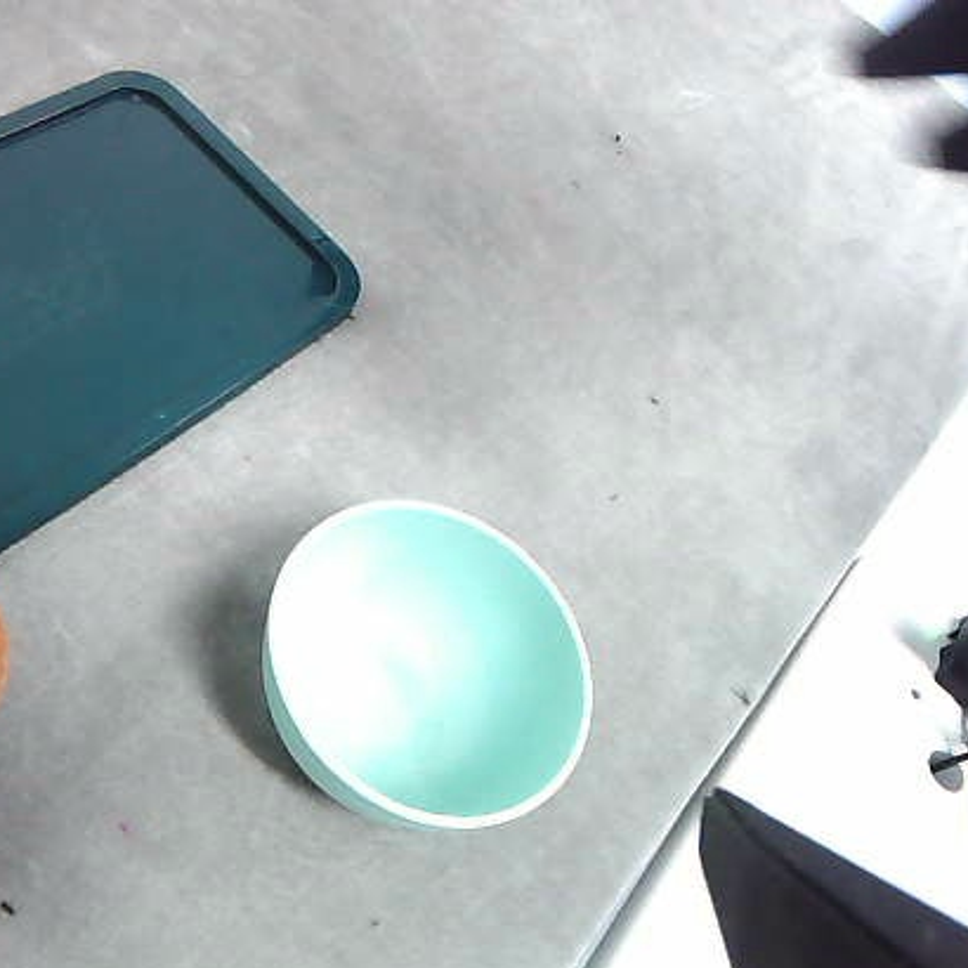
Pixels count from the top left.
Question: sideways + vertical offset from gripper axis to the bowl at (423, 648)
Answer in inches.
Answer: You'd move 1.5in to the right and 4.3in down.

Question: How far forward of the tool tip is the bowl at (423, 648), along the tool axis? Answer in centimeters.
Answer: Something like 28.8cm.

